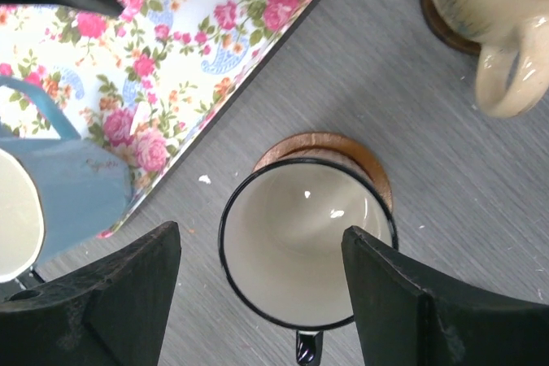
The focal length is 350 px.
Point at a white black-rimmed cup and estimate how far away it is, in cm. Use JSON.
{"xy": [308, 197], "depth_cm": 26.7}
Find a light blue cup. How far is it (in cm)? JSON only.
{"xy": [26, 195], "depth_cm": 19.0}
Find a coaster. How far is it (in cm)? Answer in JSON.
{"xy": [306, 141], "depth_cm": 25.7}
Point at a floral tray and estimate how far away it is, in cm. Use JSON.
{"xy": [141, 73], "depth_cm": 27.8}
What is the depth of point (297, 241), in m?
0.269
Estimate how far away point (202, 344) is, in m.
0.314
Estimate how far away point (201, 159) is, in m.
0.285
